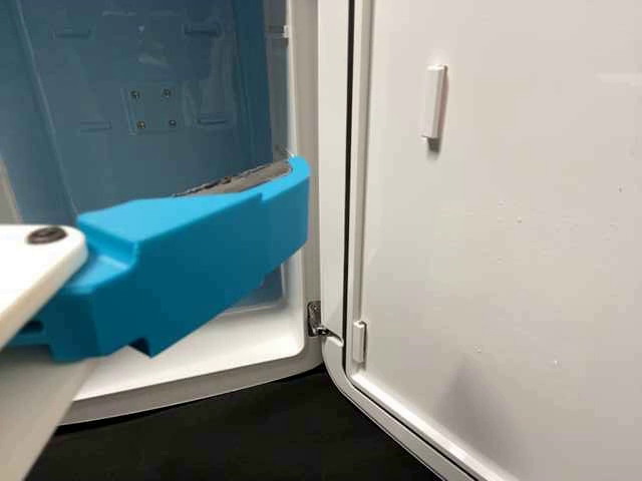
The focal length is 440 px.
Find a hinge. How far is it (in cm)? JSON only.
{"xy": [315, 328], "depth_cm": 35.8}
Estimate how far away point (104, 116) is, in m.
0.45
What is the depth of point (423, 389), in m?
0.29
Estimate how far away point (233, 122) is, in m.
0.48
